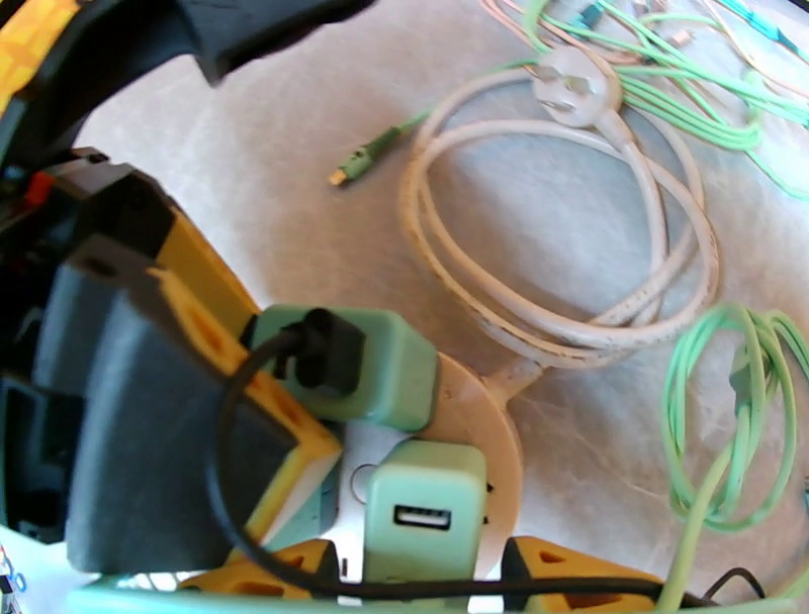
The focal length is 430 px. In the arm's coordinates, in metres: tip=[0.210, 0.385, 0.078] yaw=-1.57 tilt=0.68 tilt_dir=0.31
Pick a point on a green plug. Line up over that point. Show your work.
Green plug: at (424, 499)
Going straight down, the gripper lands at: (427, 541)
Gap right in the image ≈ 0.001 m
Gap up in the image ≈ 0.012 m
Image right, in the arm's axes = (cos(yaw), sin(yaw)) = (cos(-1.57), sin(-1.57)) = (0.001, -1.000)
Image up, in the arm's axes = (-sin(yaw), cos(yaw)) = (1.000, 0.001)
Move = gap right * image right + gap up * image up = 0.001 * (0.001, -1.000) + 0.012 * (1.000, 0.001) = (0.012, -0.001) m
New position = tip + move = (0.210, 0.385) + (0.012, -0.001) = (0.222, 0.384) m
Length of the move = sqrt(0.012^2 + (-0.001)^2) = 0.012 m
Lined up to begin with (within 0.02 m)? 0.012 < 0.02, so yes
